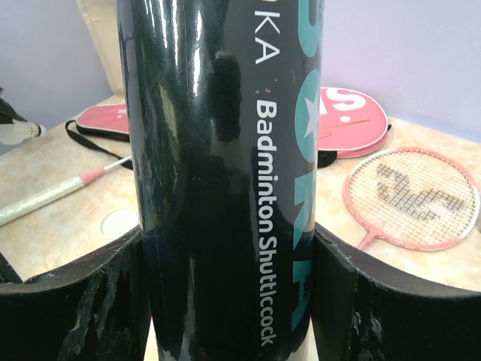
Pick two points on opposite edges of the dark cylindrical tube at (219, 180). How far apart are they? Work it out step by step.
Actual size ≈ 5.8 cm
Edge pixels: (136, 180), (315, 180)
Size in the image = 315 - 136 = 179 px
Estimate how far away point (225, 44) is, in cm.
7.3
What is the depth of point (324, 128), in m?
0.608
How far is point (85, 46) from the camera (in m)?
0.741
